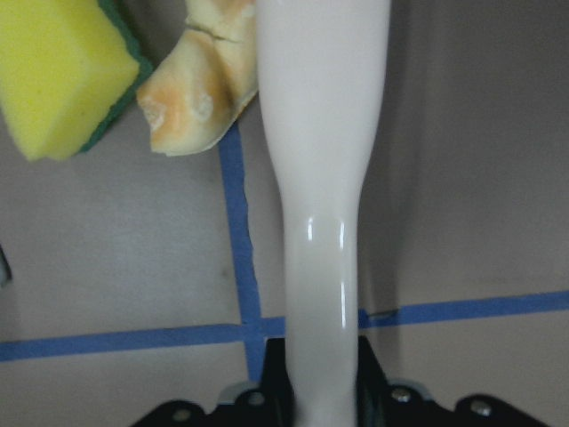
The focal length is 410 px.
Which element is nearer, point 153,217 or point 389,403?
point 389,403

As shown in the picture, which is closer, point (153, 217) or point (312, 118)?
point (312, 118)

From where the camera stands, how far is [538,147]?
179 millimetres

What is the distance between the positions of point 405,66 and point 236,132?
0.246 ft

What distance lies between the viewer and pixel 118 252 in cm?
18.7

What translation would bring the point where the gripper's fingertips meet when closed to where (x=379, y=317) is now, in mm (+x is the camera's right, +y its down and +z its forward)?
(32, -9, 36)

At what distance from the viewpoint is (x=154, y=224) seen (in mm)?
184

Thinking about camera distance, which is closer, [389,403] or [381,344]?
[389,403]

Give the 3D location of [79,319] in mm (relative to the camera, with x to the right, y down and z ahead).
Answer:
(-97, 49, 194)

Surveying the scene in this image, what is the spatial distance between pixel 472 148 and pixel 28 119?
175 millimetres

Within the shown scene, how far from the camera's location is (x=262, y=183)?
180 millimetres

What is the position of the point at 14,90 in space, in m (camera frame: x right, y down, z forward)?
(-0.093, -0.043, 0.141)

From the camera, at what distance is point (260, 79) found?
0.403 feet

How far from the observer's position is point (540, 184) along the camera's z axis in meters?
0.183

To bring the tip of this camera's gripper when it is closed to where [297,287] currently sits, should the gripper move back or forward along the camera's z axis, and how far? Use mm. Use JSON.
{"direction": "back", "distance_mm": 37}

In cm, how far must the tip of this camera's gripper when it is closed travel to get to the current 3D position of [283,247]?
5.2

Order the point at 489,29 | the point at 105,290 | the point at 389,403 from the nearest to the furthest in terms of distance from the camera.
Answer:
1. the point at 389,403
2. the point at 489,29
3. the point at 105,290

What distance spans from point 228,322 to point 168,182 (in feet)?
0.233

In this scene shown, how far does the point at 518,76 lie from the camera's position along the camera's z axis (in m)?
0.172

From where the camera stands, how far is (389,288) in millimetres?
193

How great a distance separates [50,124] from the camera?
14.3 centimetres

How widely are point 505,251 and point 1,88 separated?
0.213 m

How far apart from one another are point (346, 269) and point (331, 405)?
0.132ft

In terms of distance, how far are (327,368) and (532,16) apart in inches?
6.28

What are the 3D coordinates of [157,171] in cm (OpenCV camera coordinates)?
(-5.5, -1.9, 17.8)

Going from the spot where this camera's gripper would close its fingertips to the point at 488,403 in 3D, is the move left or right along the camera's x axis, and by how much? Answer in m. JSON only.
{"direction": "right", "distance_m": 0.039}

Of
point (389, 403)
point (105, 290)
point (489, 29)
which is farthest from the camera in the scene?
point (105, 290)
